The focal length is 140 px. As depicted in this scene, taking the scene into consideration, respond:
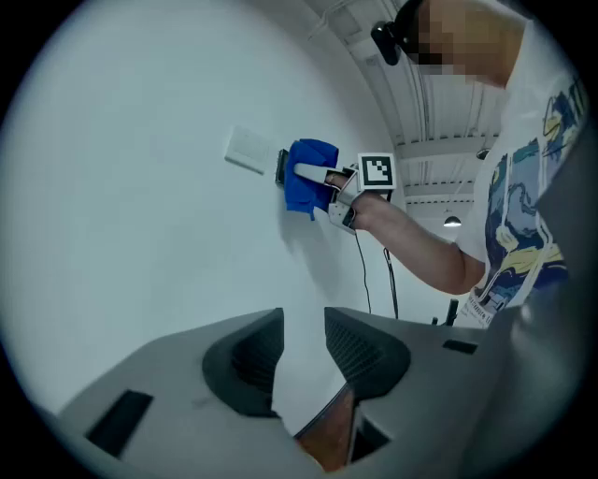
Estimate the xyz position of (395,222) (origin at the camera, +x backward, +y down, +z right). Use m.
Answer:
(-0.217, -0.029, 0.167)

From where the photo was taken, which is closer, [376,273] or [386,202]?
[386,202]

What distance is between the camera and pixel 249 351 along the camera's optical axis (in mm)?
63

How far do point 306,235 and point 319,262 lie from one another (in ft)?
0.295

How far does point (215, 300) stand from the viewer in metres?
0.210

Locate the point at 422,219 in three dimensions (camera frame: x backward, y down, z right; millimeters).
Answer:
(-1686, -292, 1815)

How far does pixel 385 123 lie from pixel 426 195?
1.174m

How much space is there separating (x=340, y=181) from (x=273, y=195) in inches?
5.72

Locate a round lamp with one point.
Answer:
(452,223)

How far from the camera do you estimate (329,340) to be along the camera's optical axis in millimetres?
101

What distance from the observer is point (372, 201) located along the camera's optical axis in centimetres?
22.5

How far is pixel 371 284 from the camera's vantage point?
25.89 inches

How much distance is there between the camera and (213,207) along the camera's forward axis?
214 mm

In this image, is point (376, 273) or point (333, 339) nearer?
point (333, 339)

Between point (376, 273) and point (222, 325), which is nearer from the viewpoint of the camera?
point (222, 325)

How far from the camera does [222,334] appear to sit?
61 mm

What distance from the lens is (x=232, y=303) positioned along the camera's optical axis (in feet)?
0.755

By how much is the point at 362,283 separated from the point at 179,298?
0.636 meters
